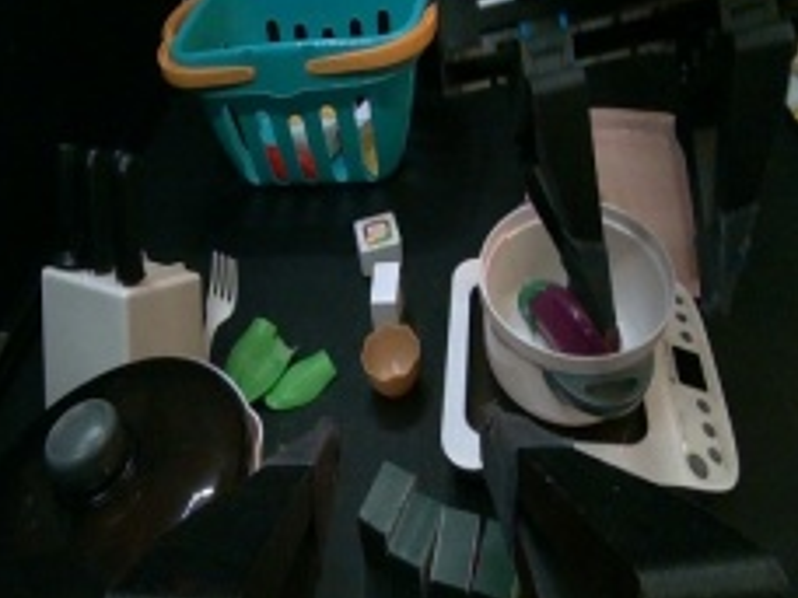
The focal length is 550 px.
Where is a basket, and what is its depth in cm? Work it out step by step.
Location: (295, 57)
Edge pixels: (162, 66), (414, 66)
Size in pixels = 414 − 162 = 252 px
True size ≈ 22.6 cm
Distance = focal length × true size / size in pixels = 550 × 22.6 / 252 = 49.3 cm
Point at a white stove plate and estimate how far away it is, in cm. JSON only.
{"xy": [680, 424], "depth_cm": 32.9}
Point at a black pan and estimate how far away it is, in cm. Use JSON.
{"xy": [89, 477], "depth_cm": 18.8}
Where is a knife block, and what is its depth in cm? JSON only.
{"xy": [106, 302], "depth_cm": 30.3}
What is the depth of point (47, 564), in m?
0.184
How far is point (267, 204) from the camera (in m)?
0.566
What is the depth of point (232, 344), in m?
0.464
